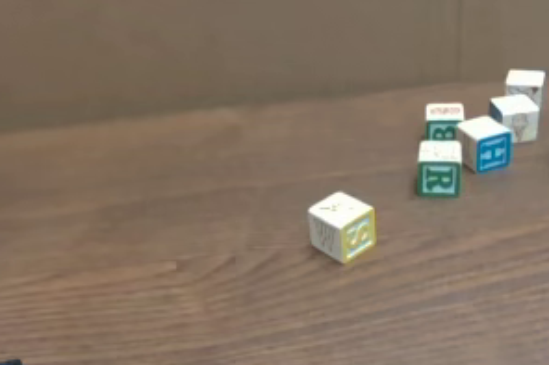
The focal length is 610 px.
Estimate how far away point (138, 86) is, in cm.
64.5
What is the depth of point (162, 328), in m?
0.352
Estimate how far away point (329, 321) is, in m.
0.344
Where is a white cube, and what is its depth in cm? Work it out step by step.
Pixel: (342, 217)
Edges: (342, 193), (342, 262)
Span in pixels = 262 - 193 = 69 px
Actual span ~ 4.5 cm
Depth = focal length * actual span / span in pixels = 610 * 4.5 / 69 = 39.8 cm
